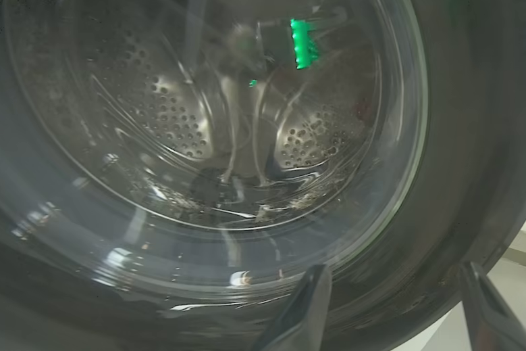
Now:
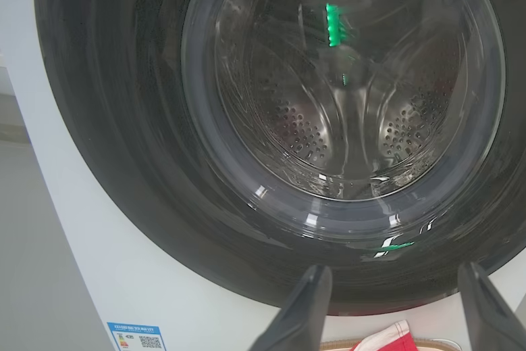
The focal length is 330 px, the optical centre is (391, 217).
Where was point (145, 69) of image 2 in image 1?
out of view
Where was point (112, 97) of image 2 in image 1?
out of view
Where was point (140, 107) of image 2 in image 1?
out of view
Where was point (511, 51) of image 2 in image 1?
[436, 96]
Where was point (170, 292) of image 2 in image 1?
out of view
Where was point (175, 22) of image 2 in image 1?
out of view
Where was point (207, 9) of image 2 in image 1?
out of view
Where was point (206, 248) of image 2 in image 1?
out of view
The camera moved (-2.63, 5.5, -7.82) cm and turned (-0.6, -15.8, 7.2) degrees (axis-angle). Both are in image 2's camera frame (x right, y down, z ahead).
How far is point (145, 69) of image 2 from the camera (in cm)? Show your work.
Match in image 1: out of view, so can't triangulate
Estimated depth ≈ 27.7 cm
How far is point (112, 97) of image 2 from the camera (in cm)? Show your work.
Match in image 1: out of view, so can't triangulate
Estimated depth ≈ 27.4 cm
